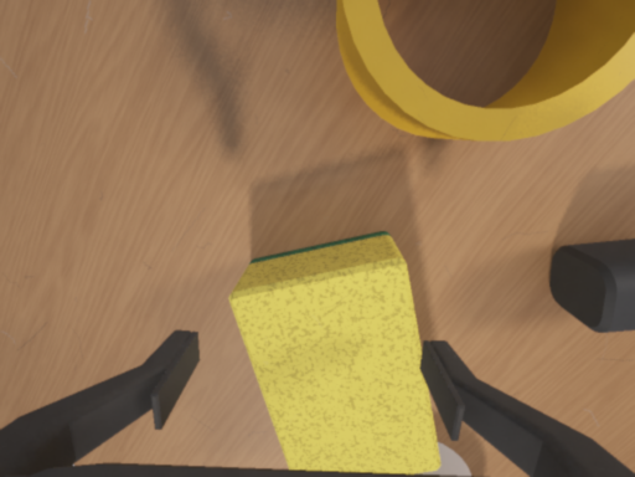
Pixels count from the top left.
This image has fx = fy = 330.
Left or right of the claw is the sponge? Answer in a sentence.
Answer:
Pretty sure it's right.
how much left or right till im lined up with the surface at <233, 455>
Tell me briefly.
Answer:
About 5.0 cm left.
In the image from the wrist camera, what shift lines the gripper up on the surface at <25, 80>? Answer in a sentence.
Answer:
The move is 12.5 cm left and 9.3 cm up.
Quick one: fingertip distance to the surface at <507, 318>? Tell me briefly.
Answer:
11.6 cm away.
